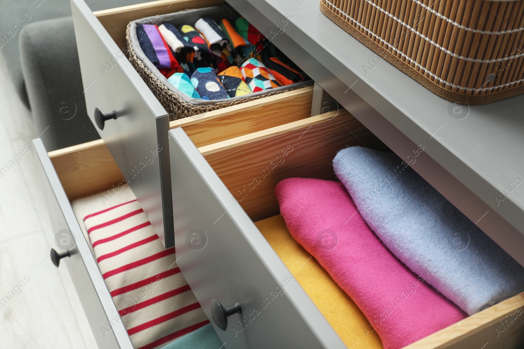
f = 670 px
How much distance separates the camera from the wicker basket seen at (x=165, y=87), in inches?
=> 35.3 in
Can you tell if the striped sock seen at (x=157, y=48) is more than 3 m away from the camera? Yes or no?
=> no
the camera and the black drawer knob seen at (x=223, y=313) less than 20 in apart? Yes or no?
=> no
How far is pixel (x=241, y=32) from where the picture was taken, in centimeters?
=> 109.2 cm
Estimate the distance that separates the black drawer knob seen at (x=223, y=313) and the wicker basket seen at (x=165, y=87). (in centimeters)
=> 33.3 cm
